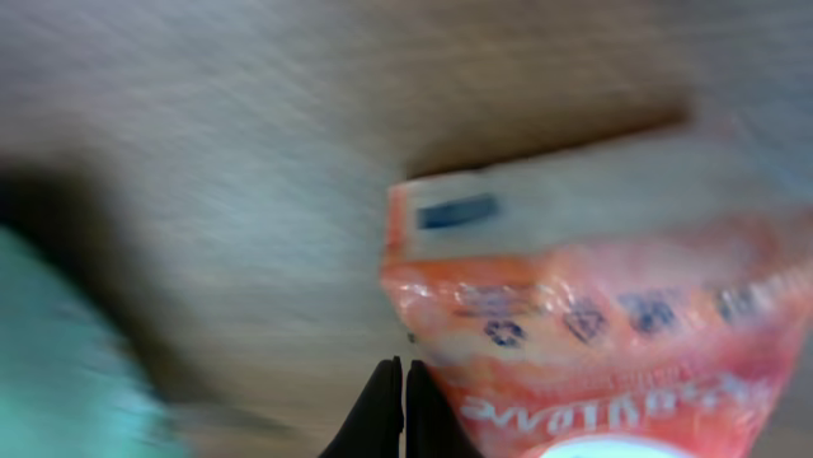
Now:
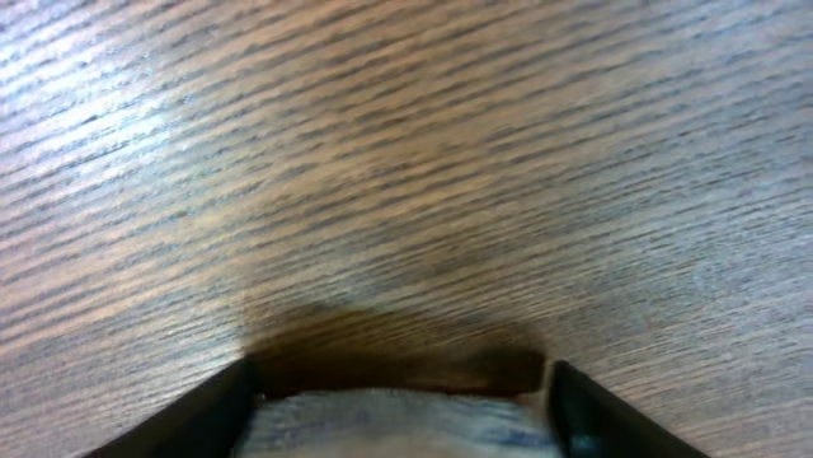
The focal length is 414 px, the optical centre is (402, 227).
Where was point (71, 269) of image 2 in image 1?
out of view
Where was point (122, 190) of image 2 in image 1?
out of view
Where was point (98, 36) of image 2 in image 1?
out of view
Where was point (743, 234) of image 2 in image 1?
out of view
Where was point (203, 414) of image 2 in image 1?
on the gripper
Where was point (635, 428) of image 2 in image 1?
on the gripper
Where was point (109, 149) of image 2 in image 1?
out of view
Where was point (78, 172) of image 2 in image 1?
out of view
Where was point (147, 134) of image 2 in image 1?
out of view
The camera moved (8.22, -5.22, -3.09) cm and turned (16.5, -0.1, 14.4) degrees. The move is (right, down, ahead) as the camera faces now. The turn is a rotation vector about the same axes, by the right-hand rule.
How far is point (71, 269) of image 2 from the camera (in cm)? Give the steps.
In image 1: out of view, so can't triangulate
Estimated depth ~ 8.6 cm
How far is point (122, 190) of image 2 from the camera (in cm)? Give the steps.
In image 1: out of view, so can't triangulate
Estimated depth ~ 8.0 cm
